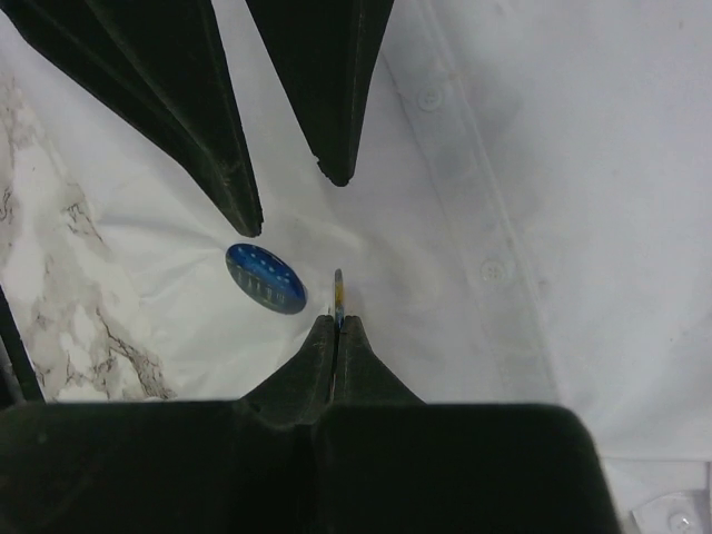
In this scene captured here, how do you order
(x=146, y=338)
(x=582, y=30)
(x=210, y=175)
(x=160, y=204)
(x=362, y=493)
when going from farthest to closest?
(x=146, y=338) → (x=160, y=204) → (x=582, y=30) → (x=210, y=175) → (x=362, y=493)

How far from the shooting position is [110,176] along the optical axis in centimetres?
21.9

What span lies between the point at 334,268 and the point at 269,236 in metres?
0.037

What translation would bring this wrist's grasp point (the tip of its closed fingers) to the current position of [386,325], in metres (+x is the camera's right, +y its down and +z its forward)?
(0.019, 0.006, 0.053)

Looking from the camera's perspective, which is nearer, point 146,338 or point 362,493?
point 362,493

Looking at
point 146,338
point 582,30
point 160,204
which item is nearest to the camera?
point 582,30

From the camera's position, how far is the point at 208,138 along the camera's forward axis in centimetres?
9.7

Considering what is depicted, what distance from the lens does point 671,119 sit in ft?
0.601

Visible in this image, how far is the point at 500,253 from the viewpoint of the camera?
0.196 m

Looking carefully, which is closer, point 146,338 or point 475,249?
point 475,249

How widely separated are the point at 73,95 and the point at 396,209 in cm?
16.5

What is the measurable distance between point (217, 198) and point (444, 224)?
0.356 ft

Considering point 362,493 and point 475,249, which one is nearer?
point 362,493

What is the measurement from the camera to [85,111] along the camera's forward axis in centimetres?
21.0

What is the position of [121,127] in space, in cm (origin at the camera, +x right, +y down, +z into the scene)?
(-11.6, -6.9, 21.1)

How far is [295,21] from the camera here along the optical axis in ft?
0.376

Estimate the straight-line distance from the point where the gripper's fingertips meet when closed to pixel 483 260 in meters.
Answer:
0.082

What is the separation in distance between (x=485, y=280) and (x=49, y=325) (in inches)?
10.13

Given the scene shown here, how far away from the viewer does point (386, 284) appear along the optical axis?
0.204m

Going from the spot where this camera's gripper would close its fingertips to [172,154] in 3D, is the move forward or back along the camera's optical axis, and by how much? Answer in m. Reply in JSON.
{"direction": "back", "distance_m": 0.024}

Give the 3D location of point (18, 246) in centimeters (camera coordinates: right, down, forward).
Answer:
(-20.7, -1.4, 26.2)

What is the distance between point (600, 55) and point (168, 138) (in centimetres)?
17.8

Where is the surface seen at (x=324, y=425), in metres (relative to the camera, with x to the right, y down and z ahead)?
(-0.003, 0.014, 0.039)

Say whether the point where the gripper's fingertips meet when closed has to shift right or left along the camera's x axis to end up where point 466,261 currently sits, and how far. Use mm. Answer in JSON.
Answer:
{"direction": "right", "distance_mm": 55}

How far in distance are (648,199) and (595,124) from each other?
0.130 feet

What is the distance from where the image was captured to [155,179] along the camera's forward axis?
0.217 metres

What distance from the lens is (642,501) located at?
196 millimetres
